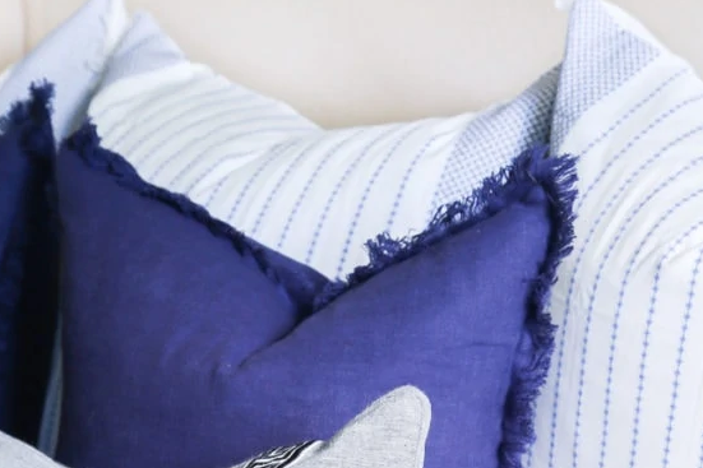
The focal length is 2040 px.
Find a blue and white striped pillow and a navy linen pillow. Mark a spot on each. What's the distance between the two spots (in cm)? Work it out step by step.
Blue and white striped pillow: pixel (299, 156), depth ~ 174.3 cm
Navy linen pillow: pixel (304, 371), depth ~ 146.8 cm
Gap in the image plane ~ 19.3 cm
Depth gap = 174.3 - 146.8 = 27.5 cm
Straight-line distance = sqrt(gap in the image plane**2 + depth gap**2) = sqrt(19.3**2 + 27.5**2) = 33.6 cm
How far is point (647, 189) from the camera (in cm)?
156.8
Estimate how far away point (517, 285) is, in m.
1.49
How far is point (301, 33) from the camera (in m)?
2.02
